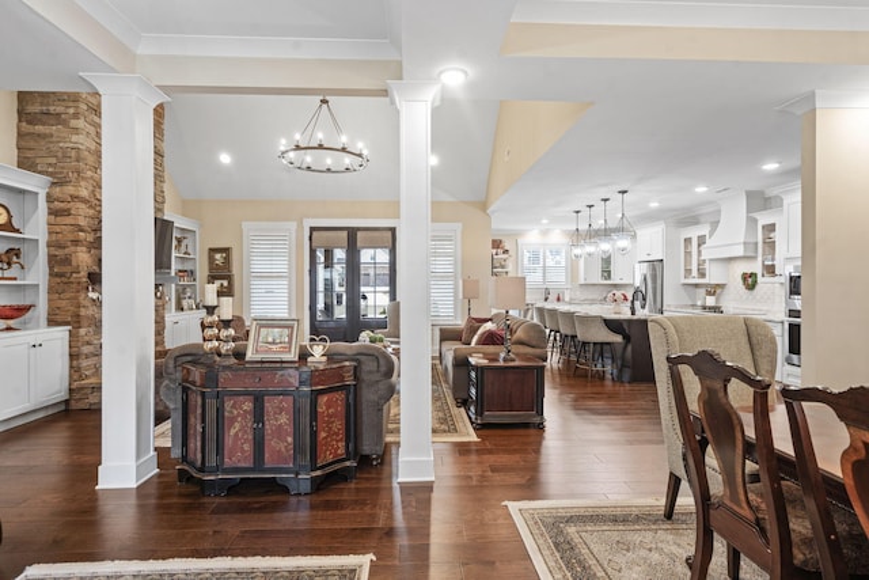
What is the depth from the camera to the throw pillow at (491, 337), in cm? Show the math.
Edge pixels: (477, 338), (504, 338)
Real size across the line of sight ≈ 30.4 cm
Size in pixels = 504 − 477 = 27 px
Focal length ≈ 480 px
Distance from the camera = focal length × real size / size in pixels = 480 × 30.4 / 27 = 540.4 cm
